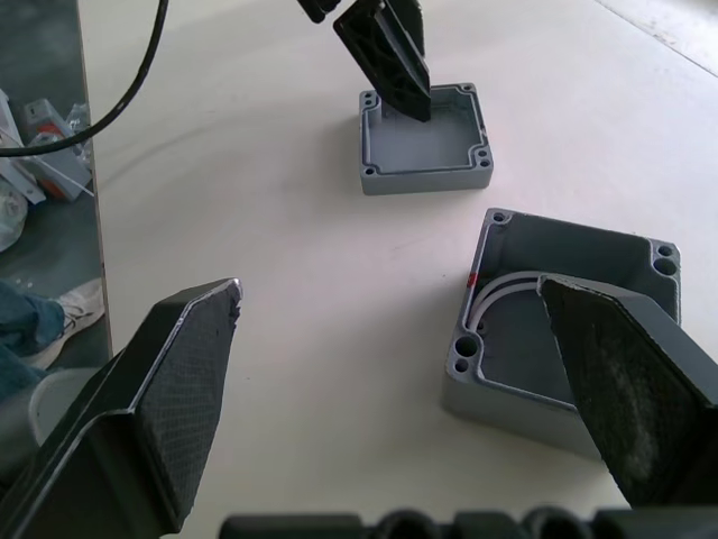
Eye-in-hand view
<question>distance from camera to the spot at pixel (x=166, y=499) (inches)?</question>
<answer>2.6 in.</answer>
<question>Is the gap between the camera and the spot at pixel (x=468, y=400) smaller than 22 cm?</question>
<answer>yep</answer>
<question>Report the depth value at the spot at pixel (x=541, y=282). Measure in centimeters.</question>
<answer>Maybe 10.9 cm.</answer>
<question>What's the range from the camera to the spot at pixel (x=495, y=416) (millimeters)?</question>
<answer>That's 159 mm.</answer>
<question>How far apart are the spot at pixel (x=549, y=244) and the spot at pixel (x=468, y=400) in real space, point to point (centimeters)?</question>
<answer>~7.3 cm</answer>
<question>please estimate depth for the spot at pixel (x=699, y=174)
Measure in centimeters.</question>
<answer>It's roughly 22.6 cm from the lens.</answer>
